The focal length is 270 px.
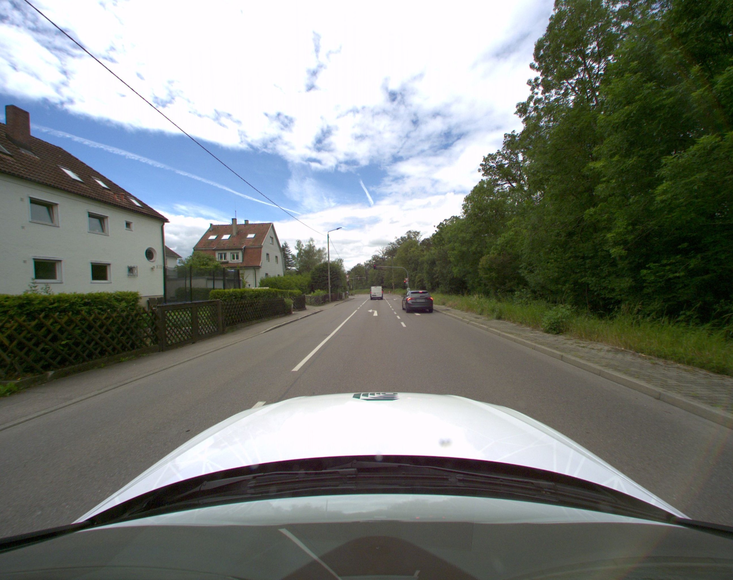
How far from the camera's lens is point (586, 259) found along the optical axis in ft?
43.1

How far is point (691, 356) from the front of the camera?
188 inches

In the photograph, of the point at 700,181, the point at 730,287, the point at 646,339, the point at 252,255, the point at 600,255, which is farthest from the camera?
the point at 252,255

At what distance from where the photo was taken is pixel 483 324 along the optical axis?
33.9ft

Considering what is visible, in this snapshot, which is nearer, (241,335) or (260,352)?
(260,352)

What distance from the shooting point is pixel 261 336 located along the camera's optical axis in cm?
1027

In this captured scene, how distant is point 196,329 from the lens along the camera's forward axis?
9.36 meters

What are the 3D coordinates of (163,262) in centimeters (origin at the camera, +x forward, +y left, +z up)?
(2087, 1580, 192)

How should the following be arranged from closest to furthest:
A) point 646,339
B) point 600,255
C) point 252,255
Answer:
point 646,339 < point 600,255 < point 252,255

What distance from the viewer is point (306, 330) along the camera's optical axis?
1117 cm

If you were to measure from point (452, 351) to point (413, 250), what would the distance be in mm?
56488

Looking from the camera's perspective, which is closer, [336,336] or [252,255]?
[336,336]

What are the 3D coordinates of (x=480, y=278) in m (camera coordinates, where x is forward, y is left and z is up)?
(27.76, -10.98, 1.00)

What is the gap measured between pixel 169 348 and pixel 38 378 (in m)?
3.25

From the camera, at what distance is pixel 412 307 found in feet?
55.0

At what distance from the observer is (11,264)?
12.2 m

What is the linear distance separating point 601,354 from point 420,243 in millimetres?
69575

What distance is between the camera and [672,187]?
5.44m

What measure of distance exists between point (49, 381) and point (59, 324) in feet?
3.58

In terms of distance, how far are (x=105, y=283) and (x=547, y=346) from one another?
22391mm

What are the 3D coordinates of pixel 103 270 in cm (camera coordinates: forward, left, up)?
(1718, 1679, 111)

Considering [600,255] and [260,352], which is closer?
[260,352]

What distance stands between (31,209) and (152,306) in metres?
12.1
